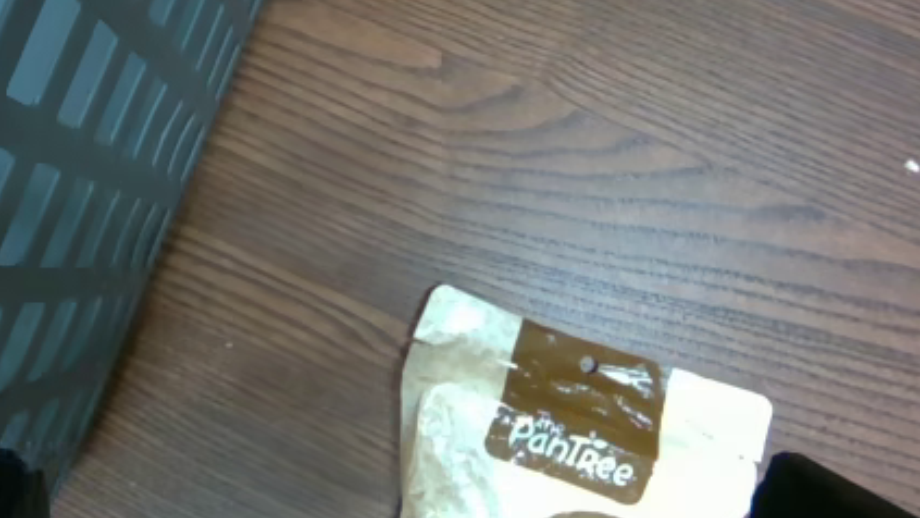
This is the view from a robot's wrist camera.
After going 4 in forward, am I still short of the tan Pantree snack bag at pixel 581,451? Yes
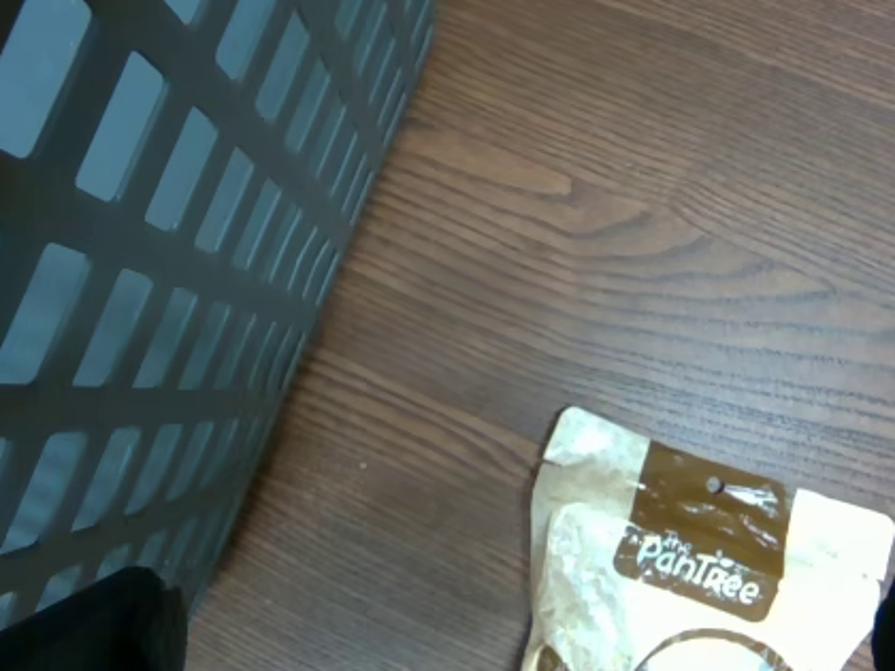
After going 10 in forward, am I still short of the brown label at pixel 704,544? No
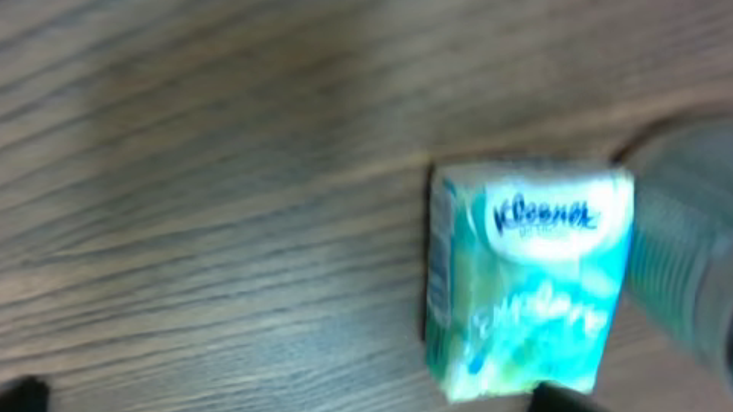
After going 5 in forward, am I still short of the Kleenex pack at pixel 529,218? No
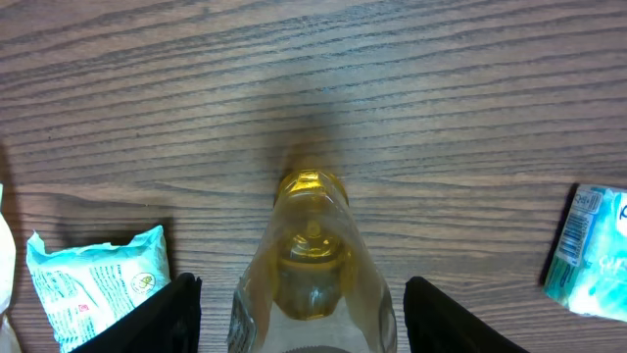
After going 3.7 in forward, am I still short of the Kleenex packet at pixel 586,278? No
